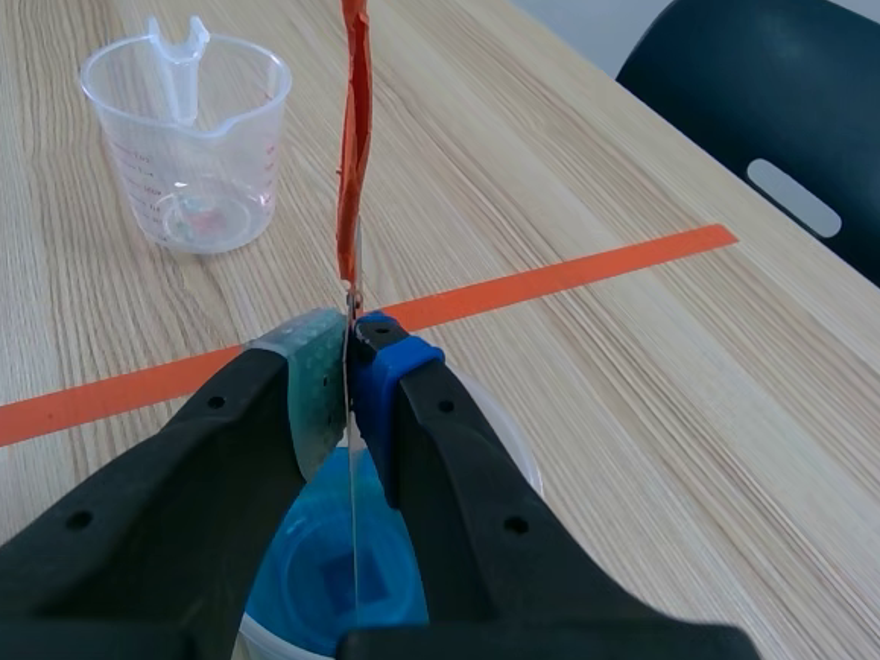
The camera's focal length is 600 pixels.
Operator: How far is the cup at (192,134) away from the blue solution at (322,569)?
Robot: 18.6 centimeters
Operator: the cup how wide
Robot: 8.7 centimeters
Operator: The blue solution or the cup, farther from camera?
Robot: the cup
